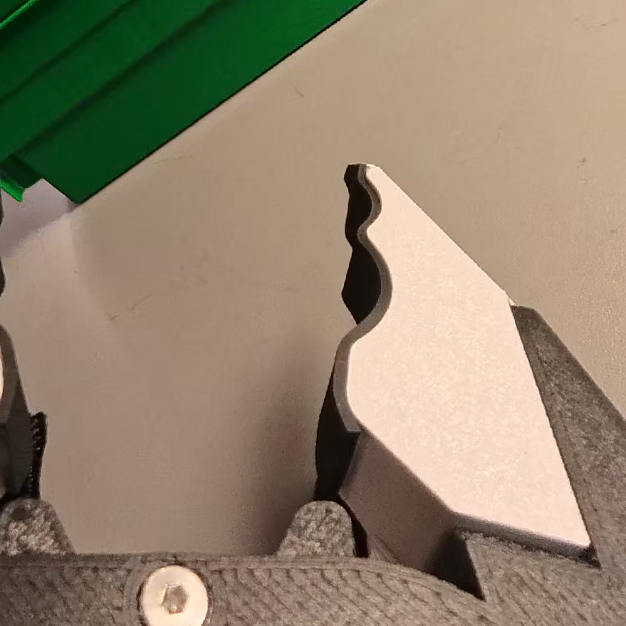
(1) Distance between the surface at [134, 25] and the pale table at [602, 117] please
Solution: 17.5 centimeters
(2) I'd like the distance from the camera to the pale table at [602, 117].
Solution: 19.5 centimeters
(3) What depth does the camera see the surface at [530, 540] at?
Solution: 7.3 centimeters
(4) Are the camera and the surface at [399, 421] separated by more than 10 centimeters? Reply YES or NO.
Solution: NO
